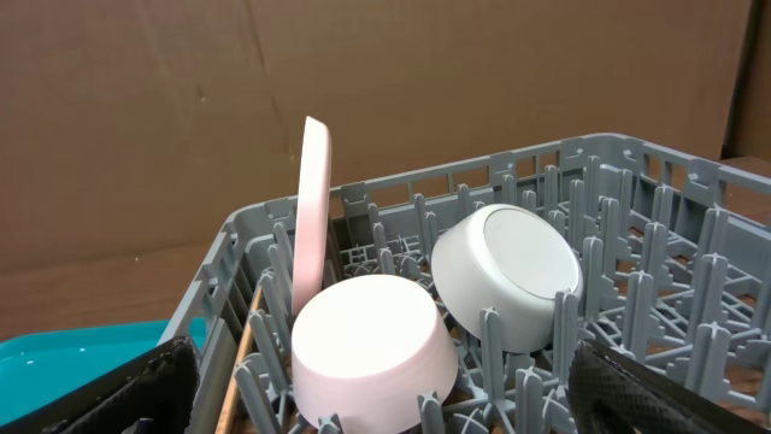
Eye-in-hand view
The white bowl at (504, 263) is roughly 9.4 cm across.
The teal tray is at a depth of 41.8 cm.
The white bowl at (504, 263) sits 26.6 cm from the camera.
